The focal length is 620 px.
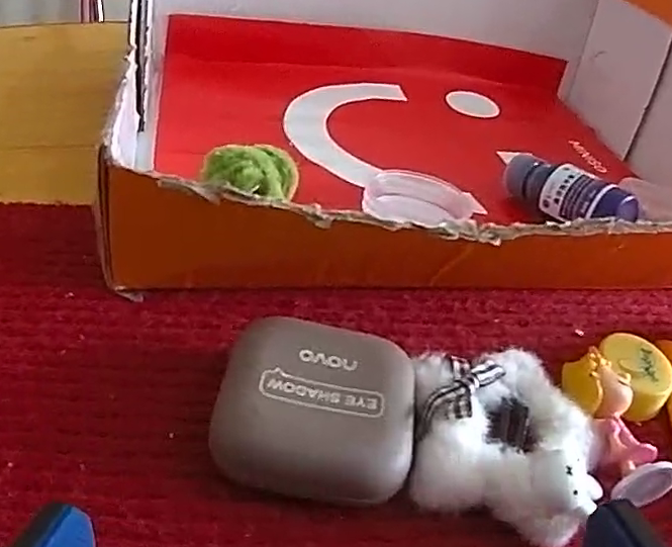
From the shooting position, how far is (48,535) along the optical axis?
0.290 ft

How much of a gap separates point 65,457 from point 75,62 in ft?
0.952

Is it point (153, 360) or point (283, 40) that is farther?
point (283, 40)

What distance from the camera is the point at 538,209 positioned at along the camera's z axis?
263 millimetres

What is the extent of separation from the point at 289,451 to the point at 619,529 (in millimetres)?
76

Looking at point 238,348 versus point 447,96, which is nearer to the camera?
point 238,348

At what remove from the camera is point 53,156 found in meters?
0.258

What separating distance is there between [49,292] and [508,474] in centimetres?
15.1

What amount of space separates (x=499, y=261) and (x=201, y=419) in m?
0.108

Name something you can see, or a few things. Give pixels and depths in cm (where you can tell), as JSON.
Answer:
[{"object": "purple bottle", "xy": [569, 190], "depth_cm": 24.2}, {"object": "orange cardboard box", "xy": [438, 256], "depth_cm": 19.4}, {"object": "clear lid", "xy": [417, 195]}, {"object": "grey eyeshadow case", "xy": [311, 425], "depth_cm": 14.3}, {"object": "green ball", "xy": [251, 165], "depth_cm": 20.4}, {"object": "white fluffy toy", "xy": [503, 445], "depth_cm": 14.9}]

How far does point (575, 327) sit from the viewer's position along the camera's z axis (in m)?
0.214

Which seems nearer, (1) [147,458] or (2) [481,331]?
(1) [147,458]

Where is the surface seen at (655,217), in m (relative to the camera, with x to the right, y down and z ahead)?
(0.142, -0.027, 0.247)

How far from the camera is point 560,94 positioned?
15.31 inches

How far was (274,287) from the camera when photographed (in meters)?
0.204

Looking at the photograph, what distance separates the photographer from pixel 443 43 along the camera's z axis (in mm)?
361

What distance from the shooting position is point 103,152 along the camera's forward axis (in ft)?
0.531

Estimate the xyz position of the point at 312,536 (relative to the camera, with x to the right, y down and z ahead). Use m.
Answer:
(-0.006, 0.062, 0.137)
